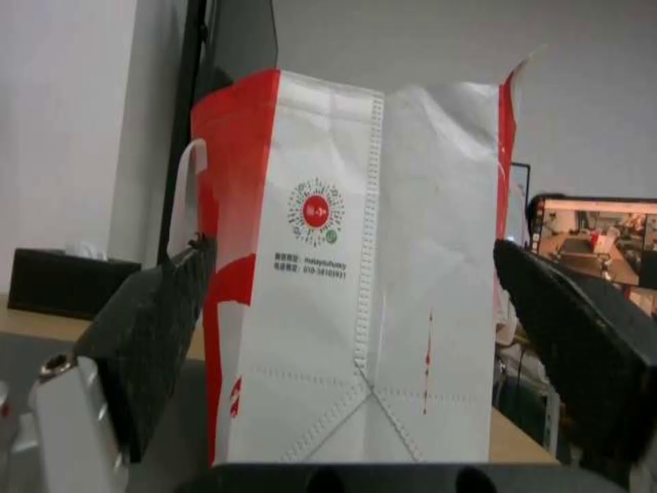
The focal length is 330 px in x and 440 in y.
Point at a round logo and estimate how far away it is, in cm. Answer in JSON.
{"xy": [315, 210], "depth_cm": 27.6}
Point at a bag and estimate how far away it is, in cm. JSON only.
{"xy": [356, 274], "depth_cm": 26.7}
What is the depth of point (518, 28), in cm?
305.4
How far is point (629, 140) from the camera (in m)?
3.028
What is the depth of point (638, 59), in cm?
306.6
